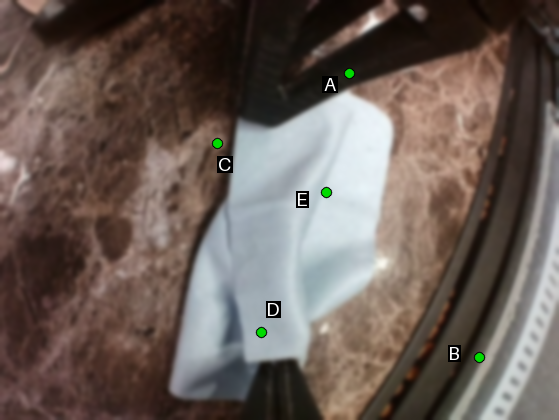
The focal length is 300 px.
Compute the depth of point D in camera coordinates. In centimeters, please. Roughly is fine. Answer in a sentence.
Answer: Point D has a depth from the camera of 9 centimetres.
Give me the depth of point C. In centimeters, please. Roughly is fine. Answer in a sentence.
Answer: Point C sits 11 centimetres from the camera.
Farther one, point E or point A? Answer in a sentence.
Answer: Of point E and point A, the camera is farther from point E.
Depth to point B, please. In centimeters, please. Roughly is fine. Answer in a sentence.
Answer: Point B sits 13 centimetres from the camera.
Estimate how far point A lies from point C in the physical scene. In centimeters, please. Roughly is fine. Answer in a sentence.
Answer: As the crow flies, point C to point A is 6 centimetres.
